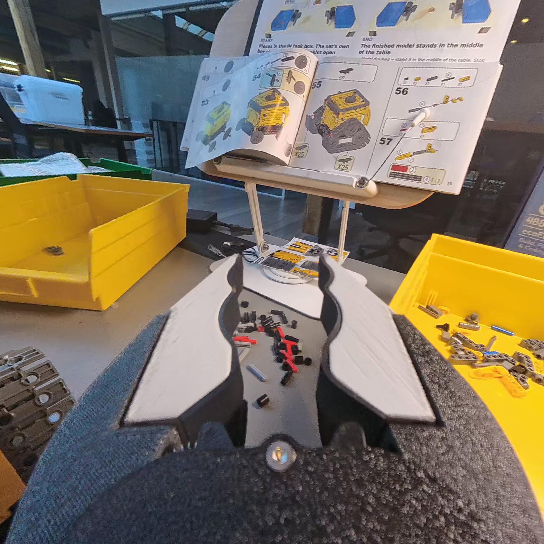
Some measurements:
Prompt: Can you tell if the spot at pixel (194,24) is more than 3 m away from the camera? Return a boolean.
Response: true

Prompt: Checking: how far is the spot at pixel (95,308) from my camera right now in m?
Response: 0.32

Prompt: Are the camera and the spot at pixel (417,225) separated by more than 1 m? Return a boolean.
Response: true

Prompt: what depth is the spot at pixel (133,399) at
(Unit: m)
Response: 0.07

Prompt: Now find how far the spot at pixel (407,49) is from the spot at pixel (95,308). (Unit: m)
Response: 0.45

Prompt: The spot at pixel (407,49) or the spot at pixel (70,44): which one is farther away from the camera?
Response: spot at pixel (70,44)

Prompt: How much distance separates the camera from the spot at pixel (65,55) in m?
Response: 5.38

